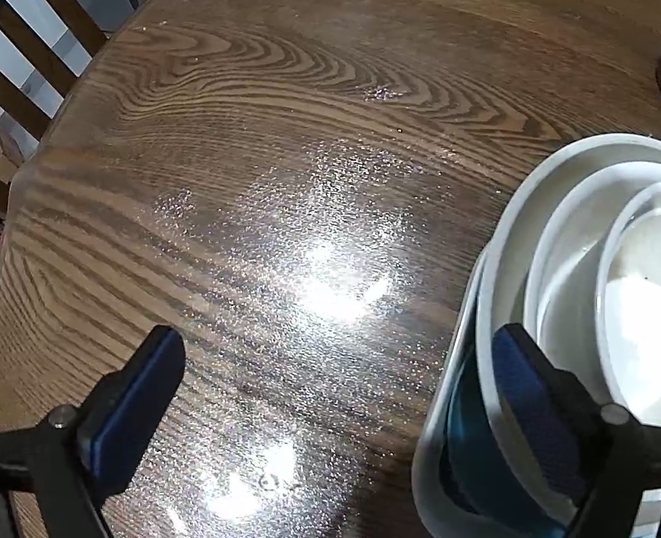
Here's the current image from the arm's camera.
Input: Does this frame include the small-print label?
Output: No
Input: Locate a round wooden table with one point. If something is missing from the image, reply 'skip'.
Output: (275,81)
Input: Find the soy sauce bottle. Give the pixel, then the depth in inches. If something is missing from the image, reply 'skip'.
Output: skip
